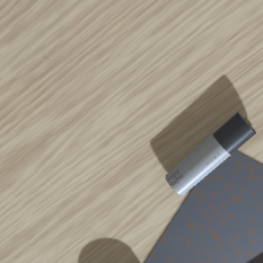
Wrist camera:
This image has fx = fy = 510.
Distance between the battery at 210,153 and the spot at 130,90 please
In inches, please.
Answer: 2.6
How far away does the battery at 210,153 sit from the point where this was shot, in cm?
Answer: 33.0
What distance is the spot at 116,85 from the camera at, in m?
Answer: 0.333
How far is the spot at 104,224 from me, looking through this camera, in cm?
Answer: 36.8
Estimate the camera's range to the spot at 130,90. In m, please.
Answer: 0.334
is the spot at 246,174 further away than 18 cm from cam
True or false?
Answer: True.
